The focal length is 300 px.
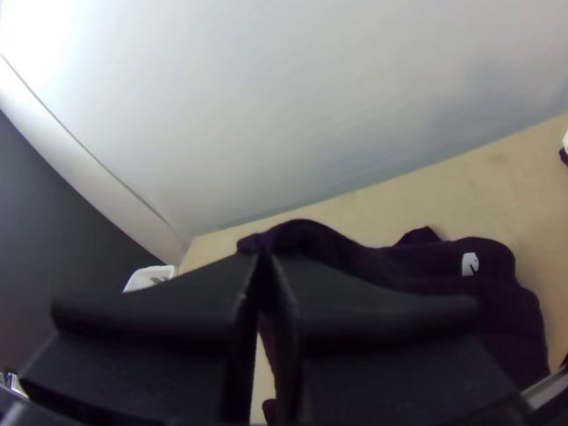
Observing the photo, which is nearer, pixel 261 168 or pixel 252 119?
pixel 252 119

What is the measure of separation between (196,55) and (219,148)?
0.280 metres

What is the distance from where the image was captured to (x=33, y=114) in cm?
101.8

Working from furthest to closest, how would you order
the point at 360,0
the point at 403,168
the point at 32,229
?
the point at 32,229 → the point at 403,168 → the point at 360,0

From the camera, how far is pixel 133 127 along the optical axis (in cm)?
85.8

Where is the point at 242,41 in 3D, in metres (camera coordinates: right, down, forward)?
(-0.082, -0.346, 0.538)

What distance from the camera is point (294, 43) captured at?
51.3 centimetres

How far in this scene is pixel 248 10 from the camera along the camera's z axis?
1.569 feet

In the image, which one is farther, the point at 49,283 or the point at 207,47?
the point at 49,283

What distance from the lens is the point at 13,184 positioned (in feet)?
3.874

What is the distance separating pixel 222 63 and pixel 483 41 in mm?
543

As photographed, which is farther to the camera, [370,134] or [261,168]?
[261,168]

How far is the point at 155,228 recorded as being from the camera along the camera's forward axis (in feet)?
4.703

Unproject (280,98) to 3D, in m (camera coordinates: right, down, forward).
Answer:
(-0.006, -0.250, 0.629)

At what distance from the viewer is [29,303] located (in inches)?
45.45

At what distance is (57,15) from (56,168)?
3.536 feet

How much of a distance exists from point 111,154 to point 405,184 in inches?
41.17

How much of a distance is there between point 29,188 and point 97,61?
3.665 feet

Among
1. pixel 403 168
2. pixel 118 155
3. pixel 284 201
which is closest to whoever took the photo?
pixel 403 168

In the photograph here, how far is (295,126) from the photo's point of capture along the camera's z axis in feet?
2.226

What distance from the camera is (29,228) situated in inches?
48.53

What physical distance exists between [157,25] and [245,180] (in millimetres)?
501

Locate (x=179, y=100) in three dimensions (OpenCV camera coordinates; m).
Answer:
(-0.273, -0.289, 0.714)
